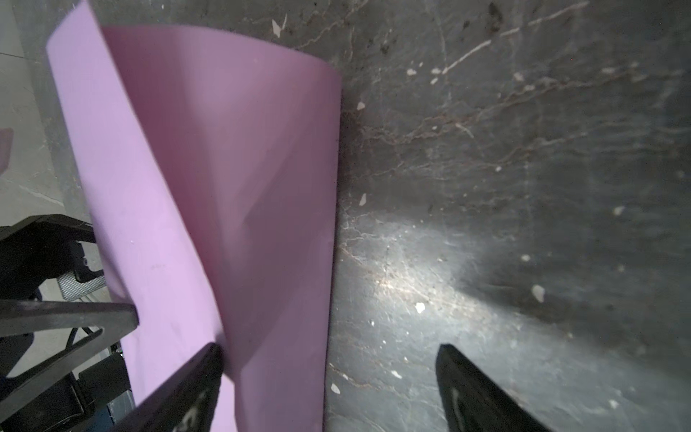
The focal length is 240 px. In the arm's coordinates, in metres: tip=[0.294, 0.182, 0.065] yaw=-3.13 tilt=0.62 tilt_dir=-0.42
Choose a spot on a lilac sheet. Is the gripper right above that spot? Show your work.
Lilac sheet: pixel (202, 113)
Going straight down, the gripper lands at: (380, 290)
Gap right in the image ≈ -0.025 m
Gap up in the image ≈ 0.082 m
Image right, in the arm's axes = (cos(yaw), sin(yaw)) = (cos(-3.13), sin(-3.13)) = (-1.000, -0.012)
Image up, in the arm's axes = (-sin(yaw), cos(yaw)) = (0.012, -1.000)
Move = gap right × image right + gap up × image up = -0.025 × (-1.000, -0.012) + 0.082 × (0.012, -1.000) = (0.026, -0.082) m
New position = tip + move = (0.294, 0.182) + (0.026, -0.082) = (0.320, 0.100) m
Distance to move = √(0.026² + (-0.082)²) = 0.086 m
Lined up (within 0.02 m)? 0.086 ≥ 0.02, so no
